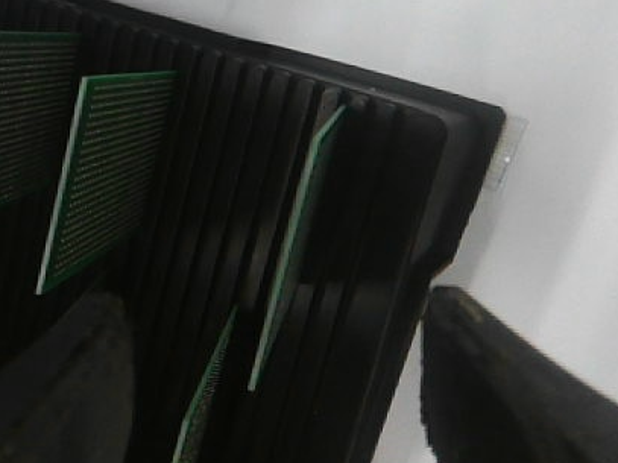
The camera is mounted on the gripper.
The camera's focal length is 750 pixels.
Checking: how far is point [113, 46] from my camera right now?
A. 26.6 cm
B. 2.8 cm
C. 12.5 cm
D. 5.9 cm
A
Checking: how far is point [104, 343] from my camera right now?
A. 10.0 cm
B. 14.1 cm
A
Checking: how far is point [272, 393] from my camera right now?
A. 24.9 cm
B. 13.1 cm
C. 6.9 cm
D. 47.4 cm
A
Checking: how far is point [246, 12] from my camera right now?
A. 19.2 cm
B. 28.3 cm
B
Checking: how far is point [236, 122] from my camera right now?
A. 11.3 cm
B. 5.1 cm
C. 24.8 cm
C
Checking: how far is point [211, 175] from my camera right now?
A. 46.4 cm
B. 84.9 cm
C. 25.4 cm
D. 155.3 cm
C
